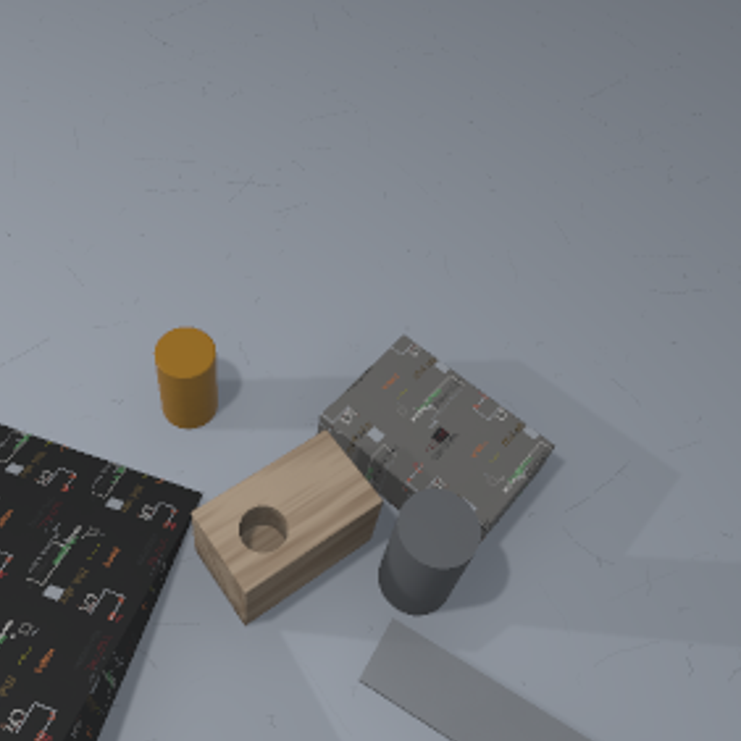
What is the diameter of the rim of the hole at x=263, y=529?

0.023 meters.

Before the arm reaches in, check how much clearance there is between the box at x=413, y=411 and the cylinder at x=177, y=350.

0.059 meters.

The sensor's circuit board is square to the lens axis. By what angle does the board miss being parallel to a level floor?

33°.

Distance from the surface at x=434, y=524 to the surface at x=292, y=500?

0.068 meters.

